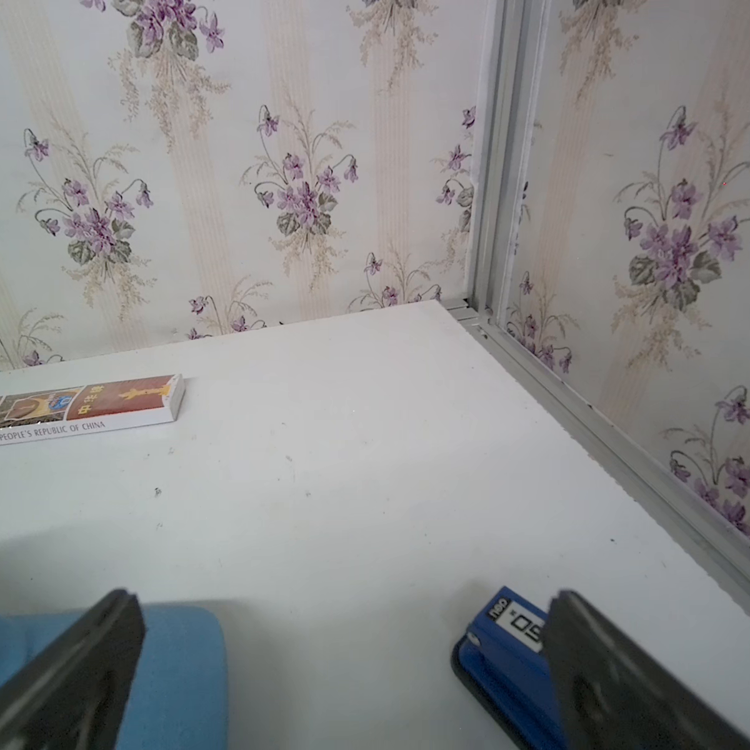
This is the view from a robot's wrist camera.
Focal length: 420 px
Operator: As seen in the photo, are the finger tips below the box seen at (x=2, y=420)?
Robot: Yes.
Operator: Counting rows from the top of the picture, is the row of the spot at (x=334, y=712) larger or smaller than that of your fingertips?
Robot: The row number is larger for the spot at (x=334, y=712).
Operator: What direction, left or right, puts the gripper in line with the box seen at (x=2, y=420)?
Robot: For the box seen at (x=2, y=420), it's left.
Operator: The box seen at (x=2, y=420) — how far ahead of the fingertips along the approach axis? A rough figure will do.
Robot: 0.23 m in the pointing direction.
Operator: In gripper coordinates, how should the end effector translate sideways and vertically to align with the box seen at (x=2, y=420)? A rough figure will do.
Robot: Shift 0.27 m to the left and 0.10 m down.
